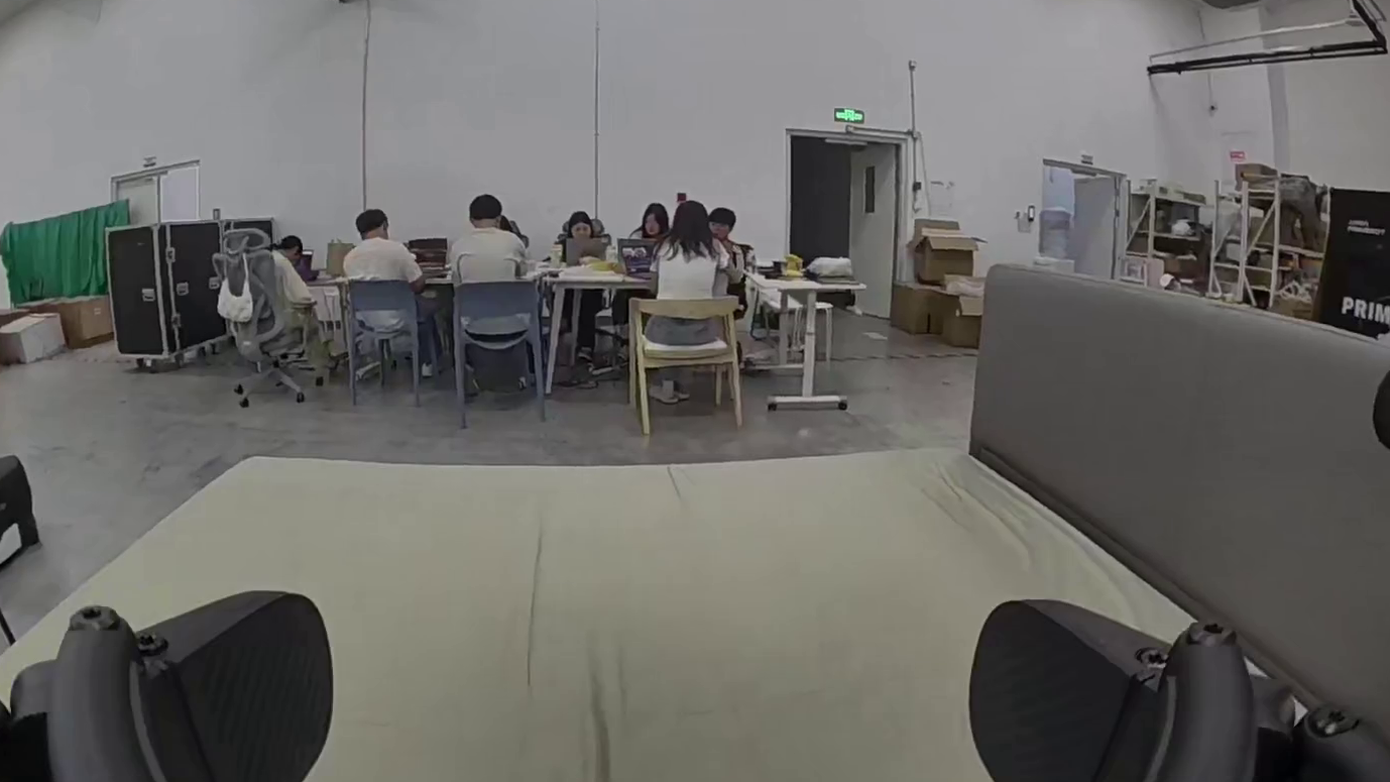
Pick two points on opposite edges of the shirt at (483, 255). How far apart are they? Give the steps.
Actual size ≈ 43.5 cm
Edge pixels: (449, 255), (526, 255)
Size in pixels = 526 - 449 = 77 px
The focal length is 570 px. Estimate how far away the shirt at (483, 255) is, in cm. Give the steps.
Distance = focal length * actual size / size in pixels = 570 * 43.5 / 77 = 322.0 cm
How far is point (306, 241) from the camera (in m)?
5.724
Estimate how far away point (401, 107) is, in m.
5.573
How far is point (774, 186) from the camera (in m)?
6.124
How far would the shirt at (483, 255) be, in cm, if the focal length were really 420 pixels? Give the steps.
Distance = focal length * actual size / size in pixels = 420 * 43.5 / 77 = 237.3 cm
